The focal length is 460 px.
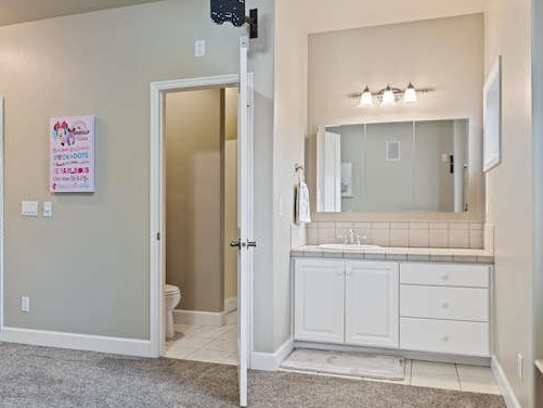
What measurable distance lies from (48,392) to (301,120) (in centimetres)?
272

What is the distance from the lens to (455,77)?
3.75 meters

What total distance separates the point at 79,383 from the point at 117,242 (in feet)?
3.45

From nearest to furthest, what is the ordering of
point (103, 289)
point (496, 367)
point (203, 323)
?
1. point (496, 367)
2. point (103, 289)
3. point (203, 323)

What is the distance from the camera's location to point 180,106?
4410 mm

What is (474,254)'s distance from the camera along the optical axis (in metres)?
3.19

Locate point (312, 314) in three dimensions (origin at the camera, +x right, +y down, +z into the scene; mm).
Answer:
(307, 824, 3439)

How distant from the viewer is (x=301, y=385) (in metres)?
2.79

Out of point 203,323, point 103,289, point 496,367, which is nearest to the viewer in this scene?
point 496,367

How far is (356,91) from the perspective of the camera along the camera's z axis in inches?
156

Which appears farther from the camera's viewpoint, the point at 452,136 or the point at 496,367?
the point at 452,136

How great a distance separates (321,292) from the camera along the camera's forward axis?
342 cm

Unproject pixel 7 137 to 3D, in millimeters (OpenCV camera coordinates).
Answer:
(-2180, -549, 3705)

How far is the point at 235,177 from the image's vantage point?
16.2 feet

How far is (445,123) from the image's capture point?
3763 millimetres

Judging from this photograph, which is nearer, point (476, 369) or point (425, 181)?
point (476, 369)

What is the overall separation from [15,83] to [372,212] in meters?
3.13

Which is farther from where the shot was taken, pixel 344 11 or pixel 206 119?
pixel 206 119

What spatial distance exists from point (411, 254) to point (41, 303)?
287 cm

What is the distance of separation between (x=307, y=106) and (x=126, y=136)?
1.59 meters

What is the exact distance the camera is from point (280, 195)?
3271mm

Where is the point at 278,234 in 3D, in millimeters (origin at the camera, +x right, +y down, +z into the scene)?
(44, 215, 3193)

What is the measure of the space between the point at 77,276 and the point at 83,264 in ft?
0.37
